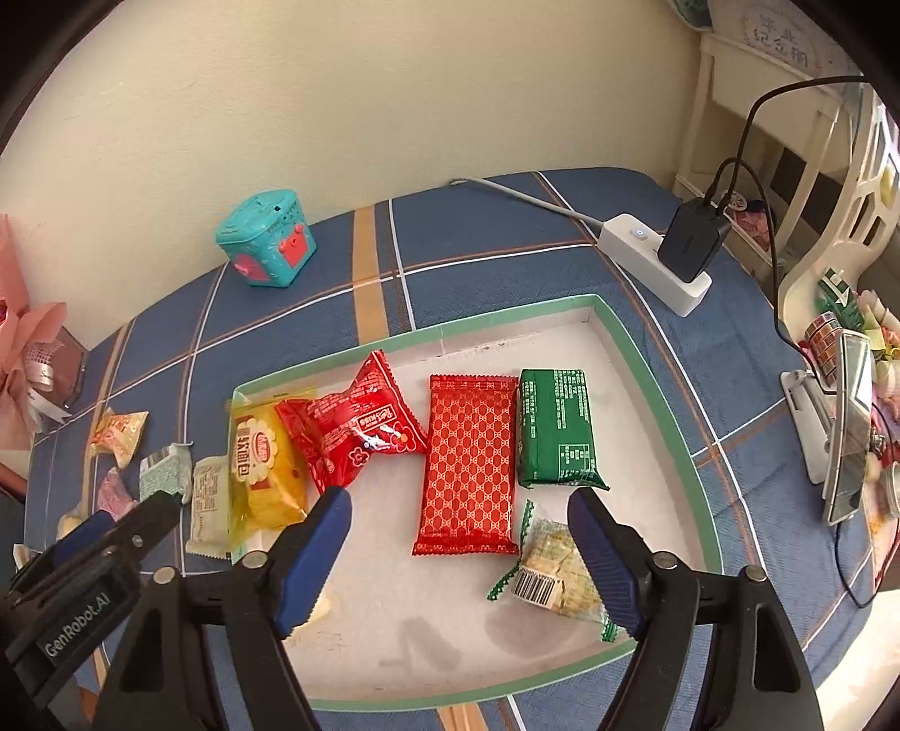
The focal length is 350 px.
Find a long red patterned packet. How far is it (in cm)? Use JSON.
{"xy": [470, 481], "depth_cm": 20.0}
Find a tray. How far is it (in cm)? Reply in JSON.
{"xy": [410, 633], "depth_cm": 17.0}
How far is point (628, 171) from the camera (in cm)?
38.9
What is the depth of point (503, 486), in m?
0.197
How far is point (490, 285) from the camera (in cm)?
28.2
